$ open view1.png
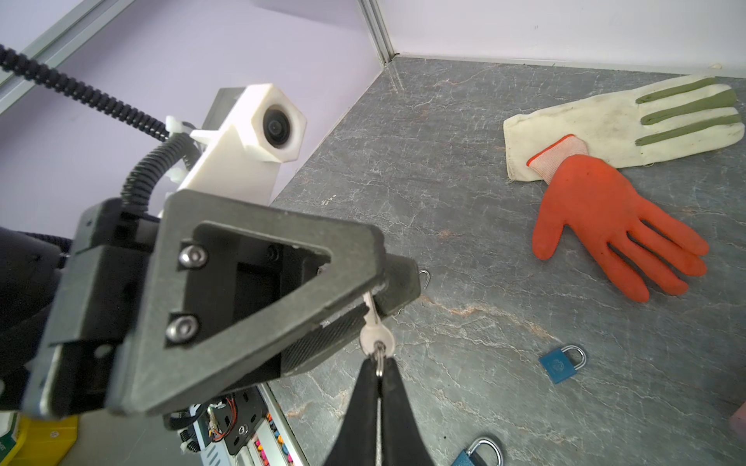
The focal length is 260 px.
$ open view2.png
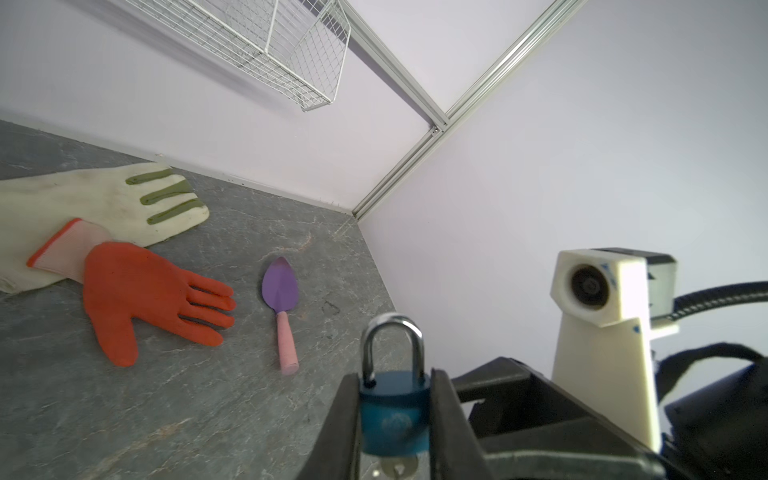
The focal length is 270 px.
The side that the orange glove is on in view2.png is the left.
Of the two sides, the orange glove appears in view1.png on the right.
